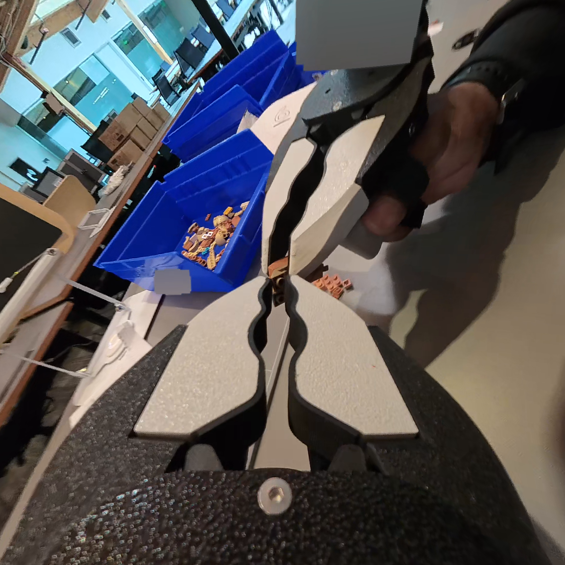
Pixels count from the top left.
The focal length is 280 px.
What's the spatial distance between point <353, 439> and the blue bin near <168, 221> in m?
Answer: 0.601
Report the point-to-point distance between the brown assembly near <278, 267> and point <345, 415>. I need it in m.
Answer: 0.099
Estimate the distance that separates point <207, 137> and point <328, 203>. I need it in m.
Answer: 0.620
Taking the brown assembly near <278, 267> as the reference, how far behind it is point <563, 276> in depth in m?
Answer: 0.028
is the camera less than 0.41 metres away from the blue bin near <168, 221>
Answer: No
Can you measure point <139, 192> to point <563, 276> in m?
Answer: 2.450
is point <328, 203> more distant from the lens than point <207, 137>
Answer: No
